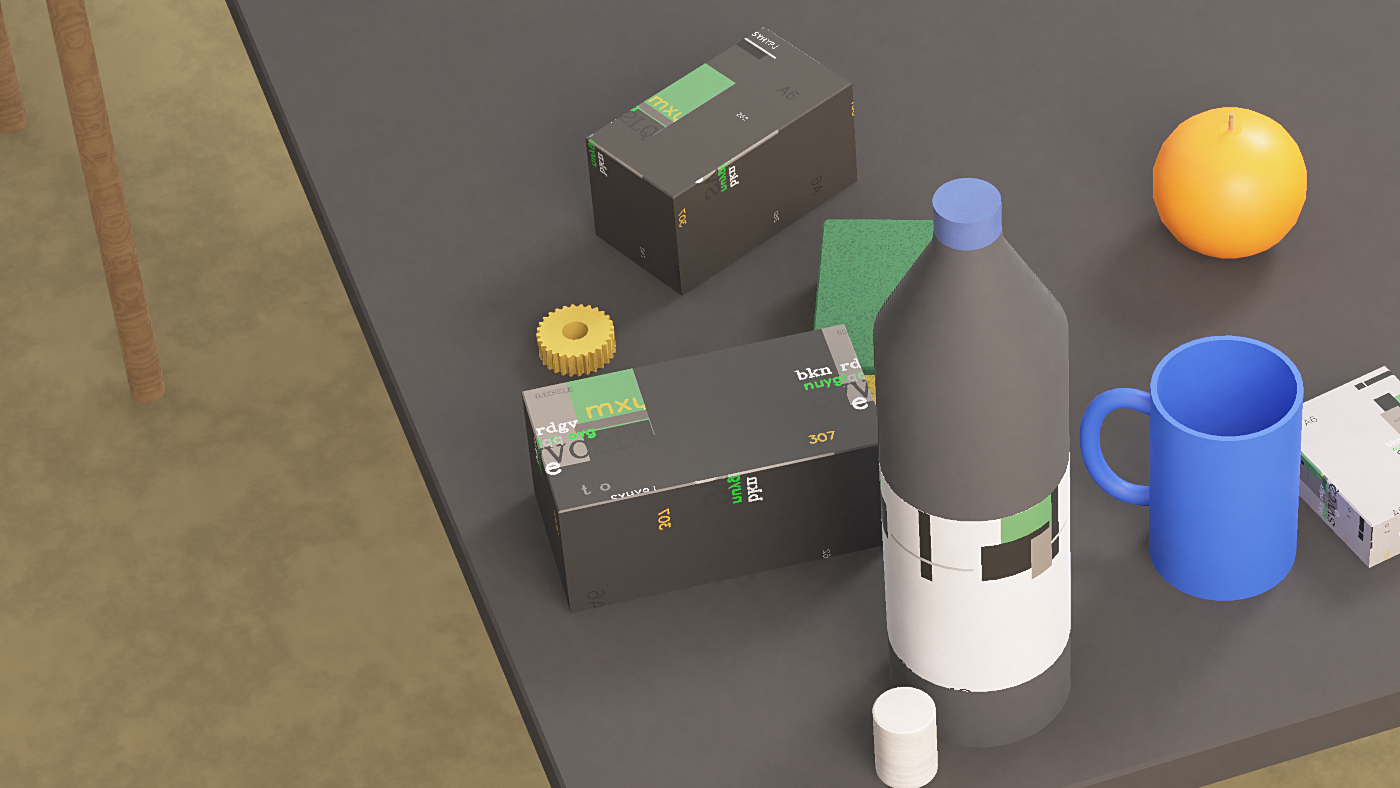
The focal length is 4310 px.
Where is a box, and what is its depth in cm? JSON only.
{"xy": [722, 160], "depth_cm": 227.9}
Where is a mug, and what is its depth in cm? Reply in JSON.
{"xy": [1214, 465], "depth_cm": 206.1}
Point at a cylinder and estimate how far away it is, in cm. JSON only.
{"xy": [905, 737], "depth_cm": 202.2}
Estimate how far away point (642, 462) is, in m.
2.117
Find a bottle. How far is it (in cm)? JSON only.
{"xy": [975, 478], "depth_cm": 193.9}
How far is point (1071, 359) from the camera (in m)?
2.255
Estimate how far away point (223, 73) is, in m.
3.793
